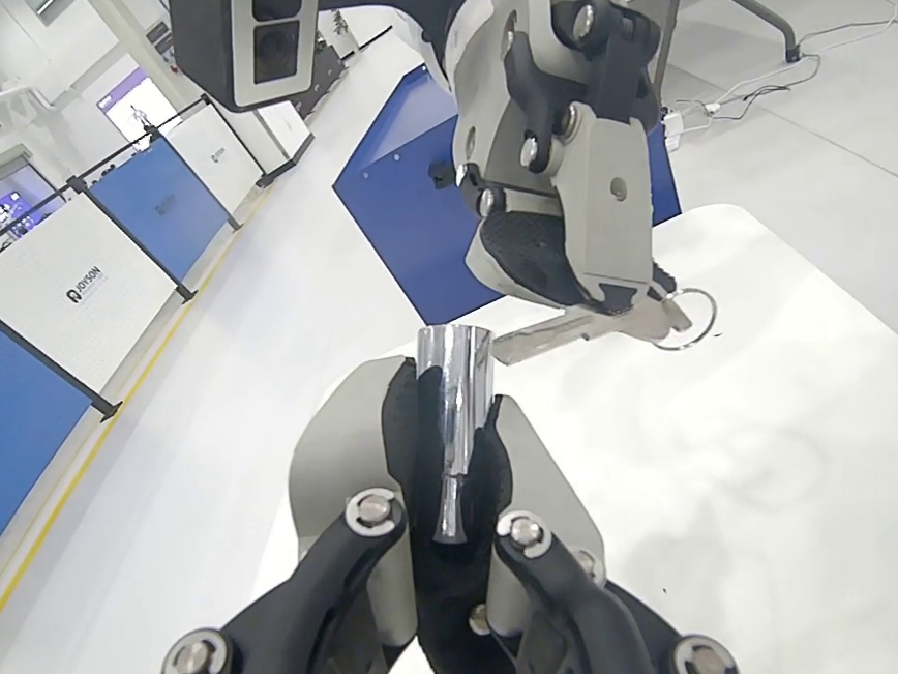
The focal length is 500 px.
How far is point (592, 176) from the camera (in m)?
0.121
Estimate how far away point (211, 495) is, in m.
1.935
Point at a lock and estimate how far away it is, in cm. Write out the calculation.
Pixel: (459, 411)
Edges: (454, 325), (454, 543)
Apparent size = 543 - 325 = 218 px
Physical size ≈ 5.0 cm
Depth = focal length * physical size / apparent size = 500 * 5.0 / 218 = 11.5 cm
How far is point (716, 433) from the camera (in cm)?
38.7
